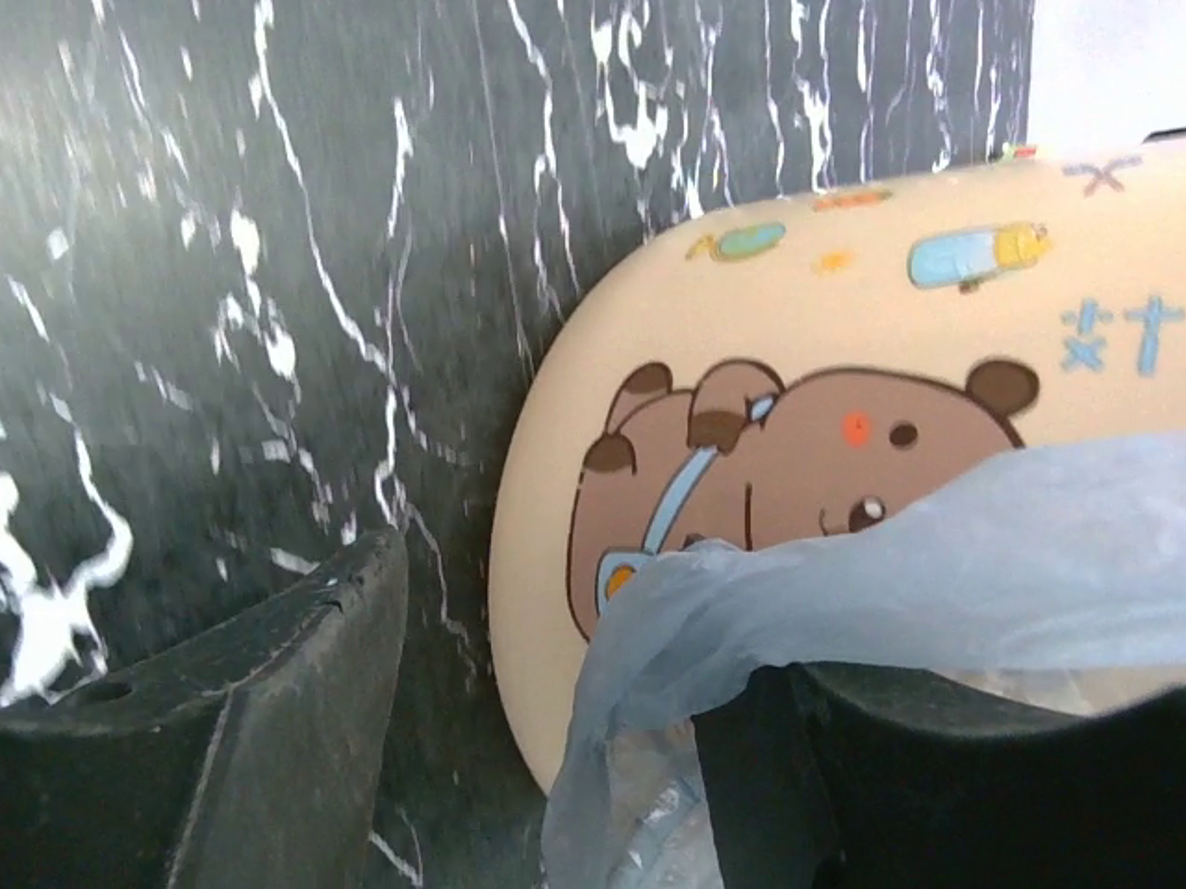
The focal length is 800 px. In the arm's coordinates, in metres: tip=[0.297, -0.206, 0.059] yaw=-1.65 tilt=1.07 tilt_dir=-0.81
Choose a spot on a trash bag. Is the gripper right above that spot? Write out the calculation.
Trash bag: at (1123, 554)
Spot straight below the gripper: (537, 547)
Gap right in the picture ≈ 0.007 m
Gap up in the picture ≈ 0.014 m
Picture right, in the arm's axes = (cos(yaw), sin(yaw)) = (cos(-1.65), sin(-1.65)) = (-0.079, -0.997)
Picture up, in the arm's axes = (-sin(yaw), cos(yaw)) = (0.997, -0.079)
Move = gap right * picture right + gap up * picture up = 0.007 * (-0.079, -0.997) + 0.014 * (0.997, -0.079) = (0.013, -0.008) m
Goal = tip + move = (0.297, -0.206) + (0.013, -0.008) = (0.310, -0.214) m
Length of the move = sqrt(0.013^2 + (-0.008)^2) = 0.015 m
Lined up (within 0.02 m)? 0.015 < 0.02, so yes
